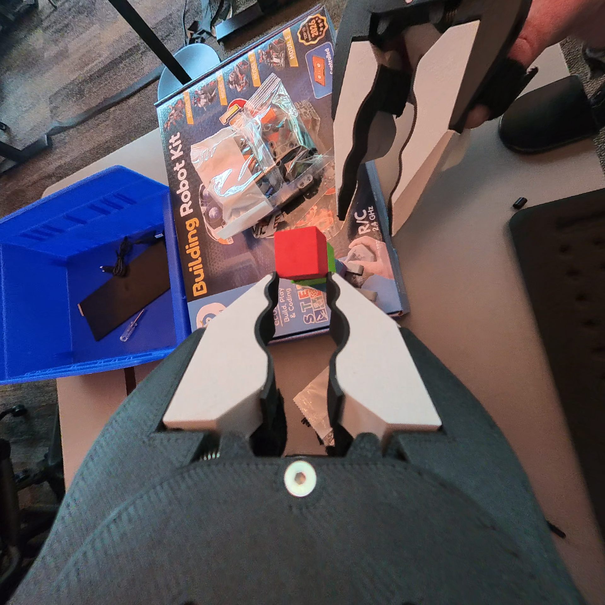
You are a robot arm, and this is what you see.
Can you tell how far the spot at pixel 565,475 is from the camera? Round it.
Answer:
About 22 centimeters
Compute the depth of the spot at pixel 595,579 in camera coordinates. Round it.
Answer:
About 21 centimeters
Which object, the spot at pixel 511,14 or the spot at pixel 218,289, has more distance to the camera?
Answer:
The spot at pixel 218,289
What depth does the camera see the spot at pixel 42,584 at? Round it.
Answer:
About 4 centimeters
